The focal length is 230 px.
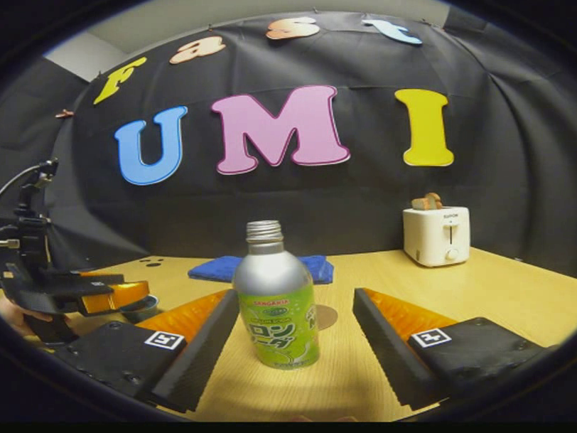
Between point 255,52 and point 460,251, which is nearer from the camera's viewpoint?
point 460,251

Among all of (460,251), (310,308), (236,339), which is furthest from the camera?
(460,251)

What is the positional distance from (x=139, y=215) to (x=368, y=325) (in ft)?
2.623

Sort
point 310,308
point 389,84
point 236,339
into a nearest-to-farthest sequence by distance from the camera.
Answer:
point 310,308 < point 236,339 < point 389,84

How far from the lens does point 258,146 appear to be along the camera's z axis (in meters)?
0.601

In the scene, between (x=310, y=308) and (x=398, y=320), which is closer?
(x=398, y=320)

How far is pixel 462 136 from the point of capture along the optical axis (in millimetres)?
514

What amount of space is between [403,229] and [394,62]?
630mm

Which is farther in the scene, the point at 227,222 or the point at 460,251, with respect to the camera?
the point at 227,222

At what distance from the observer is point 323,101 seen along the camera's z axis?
1.835 feet

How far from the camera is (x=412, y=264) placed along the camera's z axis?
490 mm

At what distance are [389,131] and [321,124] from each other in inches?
7.67

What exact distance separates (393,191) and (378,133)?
0.193 meters

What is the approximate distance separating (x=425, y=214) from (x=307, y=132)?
1.275ft

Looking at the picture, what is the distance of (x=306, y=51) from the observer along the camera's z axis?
548 mm

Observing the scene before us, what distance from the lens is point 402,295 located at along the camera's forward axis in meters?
0.337

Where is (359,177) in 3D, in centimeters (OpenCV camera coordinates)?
(19.7, -12.2, 59.2)

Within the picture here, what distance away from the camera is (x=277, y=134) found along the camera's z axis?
0.590m

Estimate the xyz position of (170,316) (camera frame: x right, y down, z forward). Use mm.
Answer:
(-65, 62, 101)

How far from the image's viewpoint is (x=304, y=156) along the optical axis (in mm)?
594

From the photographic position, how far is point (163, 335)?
0.236ft

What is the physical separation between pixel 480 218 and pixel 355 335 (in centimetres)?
65.9

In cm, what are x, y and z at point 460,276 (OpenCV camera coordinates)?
(35.1, 14.2, 34.9)
